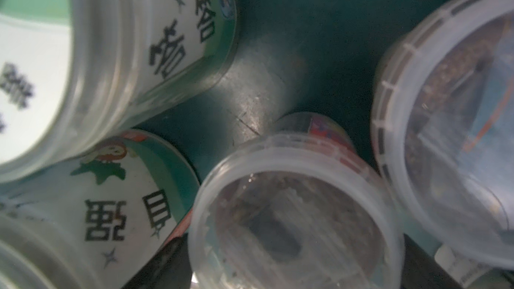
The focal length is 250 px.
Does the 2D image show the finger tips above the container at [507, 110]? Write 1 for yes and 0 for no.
0
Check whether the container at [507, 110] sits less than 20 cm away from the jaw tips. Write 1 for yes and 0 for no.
1
